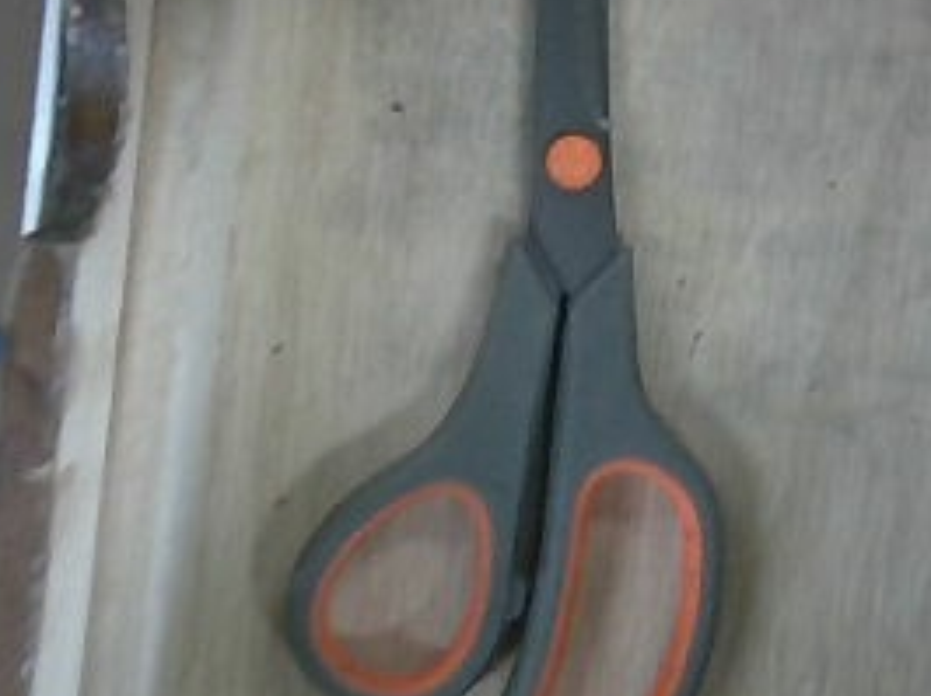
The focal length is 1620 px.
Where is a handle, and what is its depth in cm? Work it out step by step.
Location: (617, 638)
Edge pixels: (547, 526), (719, 556)
Size in the image = √((719 - 547)² + (556 - 526)²) = 175 px
True size ≈ 3.1 cm
Depth = focal length · true size / size in the image = 1620 · 3.1 / 175 = 28.7 cm
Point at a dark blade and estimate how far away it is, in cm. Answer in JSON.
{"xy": [579, 236], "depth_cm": 28.0}
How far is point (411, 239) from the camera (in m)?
0.29
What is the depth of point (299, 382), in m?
0.29
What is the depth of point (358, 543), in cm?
28.7
